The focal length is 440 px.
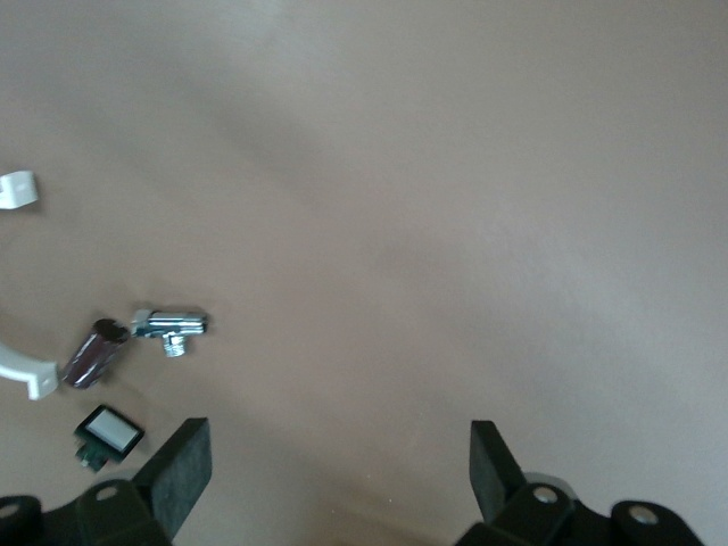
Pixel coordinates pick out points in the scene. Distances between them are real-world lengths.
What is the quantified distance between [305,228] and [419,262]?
0.320 feet

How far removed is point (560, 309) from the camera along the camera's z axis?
37.1cm

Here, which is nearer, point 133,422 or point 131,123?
point 131,123

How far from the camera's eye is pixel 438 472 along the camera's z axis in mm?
422

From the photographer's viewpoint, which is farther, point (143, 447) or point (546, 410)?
point (143, 447)

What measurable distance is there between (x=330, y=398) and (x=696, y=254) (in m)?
0.331

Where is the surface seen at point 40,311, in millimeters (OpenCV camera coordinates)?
(-295, 30, 394)

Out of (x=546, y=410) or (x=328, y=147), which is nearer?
(x=328, y=147)

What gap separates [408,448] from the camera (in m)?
0.416

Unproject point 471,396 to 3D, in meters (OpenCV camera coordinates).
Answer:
(0.094, 0.107, 0.397)

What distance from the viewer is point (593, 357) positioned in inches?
15.02

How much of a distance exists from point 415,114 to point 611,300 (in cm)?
22.3

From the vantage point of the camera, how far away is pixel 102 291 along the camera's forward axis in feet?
1.264

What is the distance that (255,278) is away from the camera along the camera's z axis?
375mm

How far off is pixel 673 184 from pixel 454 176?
0.556 feet

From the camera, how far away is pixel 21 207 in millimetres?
367

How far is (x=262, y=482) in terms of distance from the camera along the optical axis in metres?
0.436

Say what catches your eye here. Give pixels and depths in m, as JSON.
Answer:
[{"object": "white curved strip", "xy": [17, 187], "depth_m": 0.345}, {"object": "dark brown cylinder", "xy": [93, 354], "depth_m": 0.373}]
